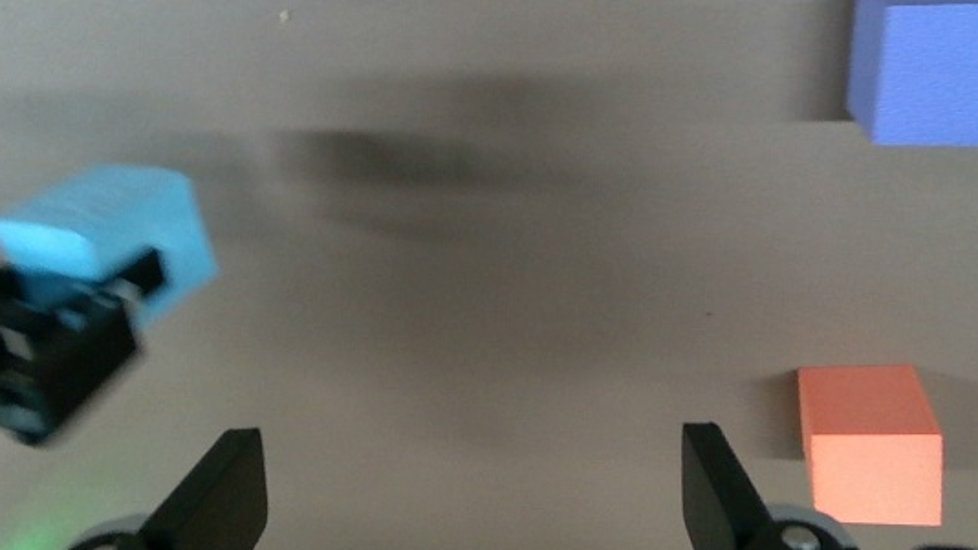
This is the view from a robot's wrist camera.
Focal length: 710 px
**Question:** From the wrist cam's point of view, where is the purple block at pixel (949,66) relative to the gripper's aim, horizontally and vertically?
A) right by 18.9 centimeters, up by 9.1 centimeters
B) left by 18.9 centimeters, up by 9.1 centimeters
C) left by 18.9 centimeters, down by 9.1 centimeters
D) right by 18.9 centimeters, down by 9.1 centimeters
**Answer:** A

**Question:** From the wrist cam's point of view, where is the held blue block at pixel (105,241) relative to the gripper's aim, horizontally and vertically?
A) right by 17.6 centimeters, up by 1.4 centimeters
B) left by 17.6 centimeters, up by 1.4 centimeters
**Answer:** B

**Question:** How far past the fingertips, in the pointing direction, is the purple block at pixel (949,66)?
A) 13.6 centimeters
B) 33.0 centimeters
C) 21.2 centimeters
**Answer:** A

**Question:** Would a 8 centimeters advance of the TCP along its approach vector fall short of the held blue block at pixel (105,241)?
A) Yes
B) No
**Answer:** A

